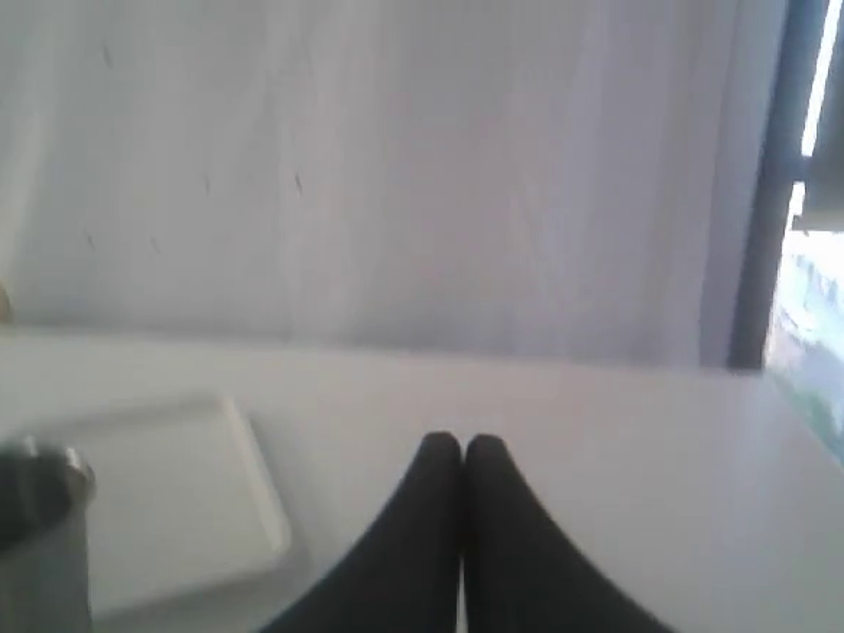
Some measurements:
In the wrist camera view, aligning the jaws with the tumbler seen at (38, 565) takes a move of 0.163 m to the left and 0.116 m down.
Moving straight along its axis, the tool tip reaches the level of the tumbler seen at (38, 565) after 0.130 m.
